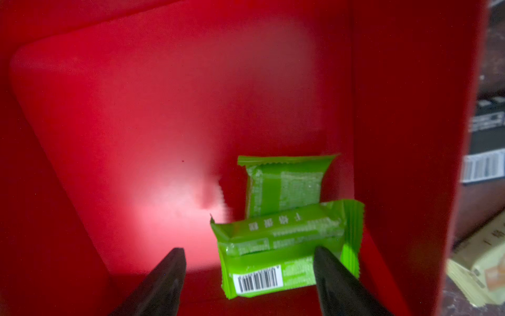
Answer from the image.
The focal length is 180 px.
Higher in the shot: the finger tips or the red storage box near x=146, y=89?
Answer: The red storage box near x=146, y=89 is higher in the shot.
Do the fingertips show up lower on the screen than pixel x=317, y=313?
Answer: No.
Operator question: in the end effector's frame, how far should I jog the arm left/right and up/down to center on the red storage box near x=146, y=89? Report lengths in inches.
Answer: It's 2.2 in left and 2.9 in up in the gripper's frame.
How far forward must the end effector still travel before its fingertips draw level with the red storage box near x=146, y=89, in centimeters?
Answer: 3.9 cm more.
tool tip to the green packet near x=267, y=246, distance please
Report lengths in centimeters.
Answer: That's about 1.2 cm.
